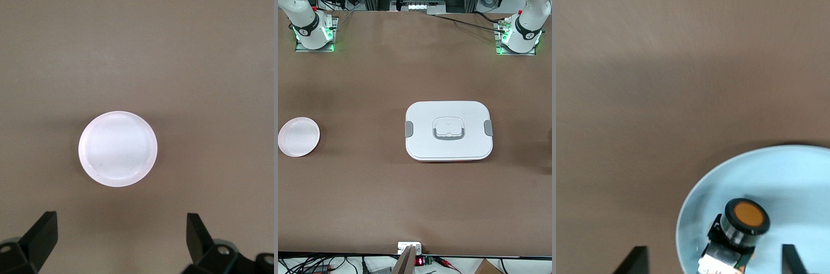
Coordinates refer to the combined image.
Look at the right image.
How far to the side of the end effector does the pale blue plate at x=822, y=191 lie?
right by 7.6 cm
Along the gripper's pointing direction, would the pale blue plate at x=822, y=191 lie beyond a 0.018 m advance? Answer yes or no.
yes
